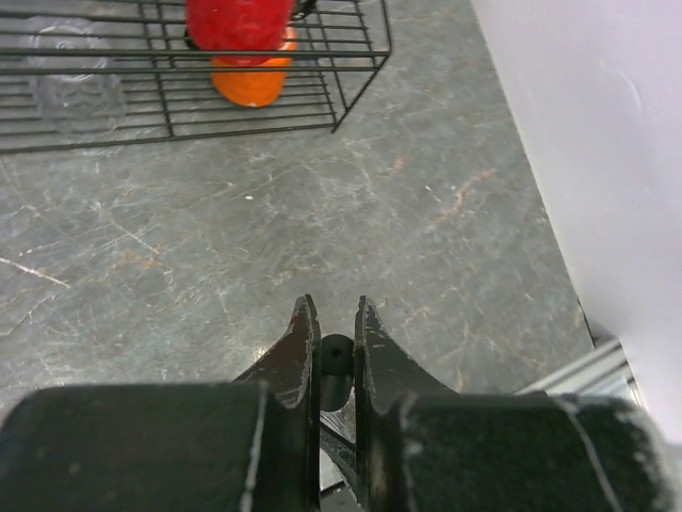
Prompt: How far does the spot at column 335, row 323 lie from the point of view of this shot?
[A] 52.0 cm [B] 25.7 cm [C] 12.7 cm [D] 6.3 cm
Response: A

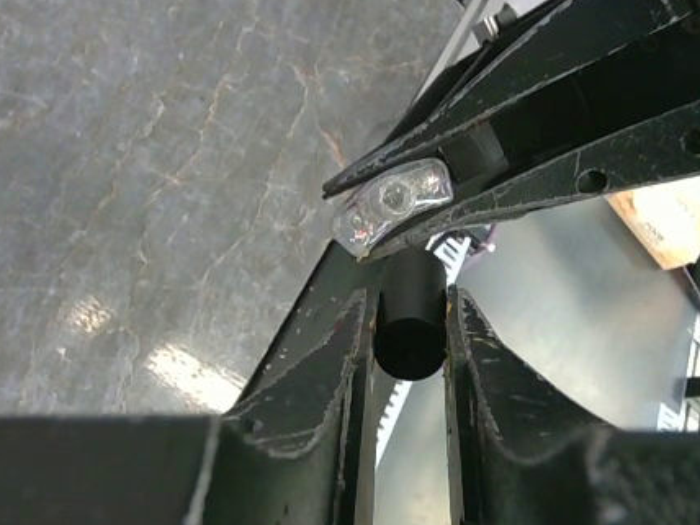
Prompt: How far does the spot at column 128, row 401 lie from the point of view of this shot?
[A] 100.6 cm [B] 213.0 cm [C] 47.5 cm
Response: C

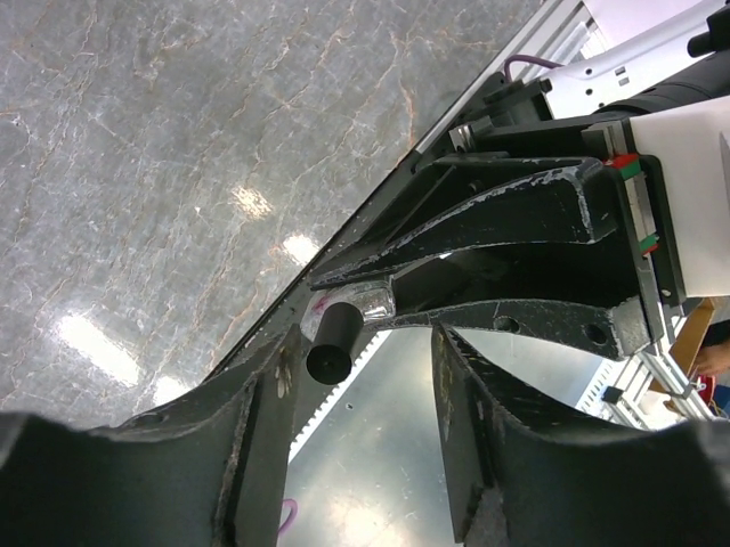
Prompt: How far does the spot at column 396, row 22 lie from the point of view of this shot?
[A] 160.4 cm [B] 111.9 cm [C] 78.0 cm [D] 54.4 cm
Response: D

